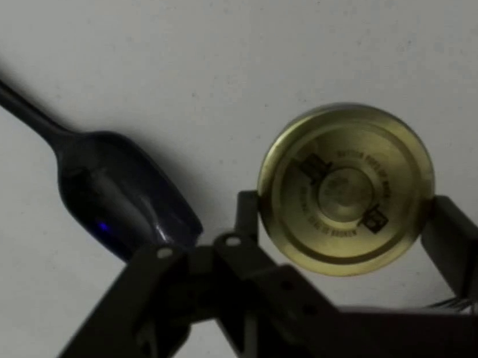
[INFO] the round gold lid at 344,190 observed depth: 0.155 meters.
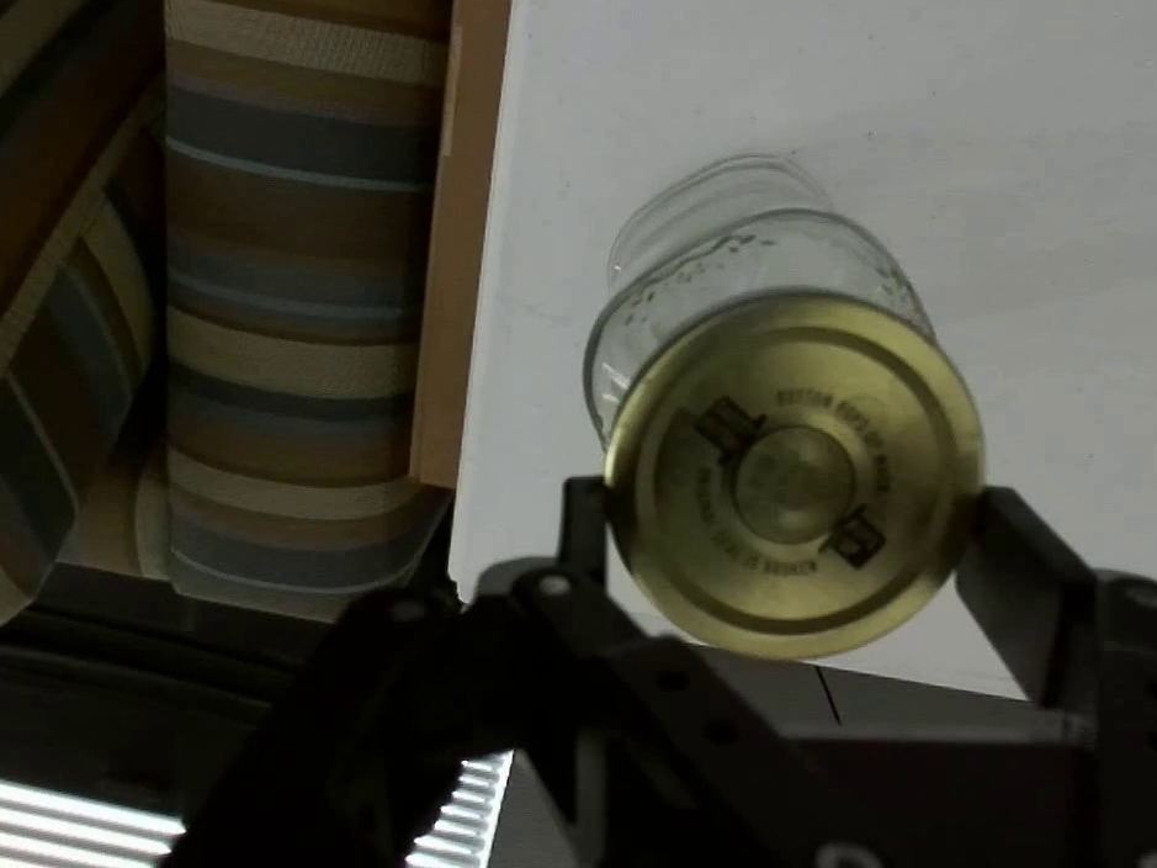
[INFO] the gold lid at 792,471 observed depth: 0.158 meters.
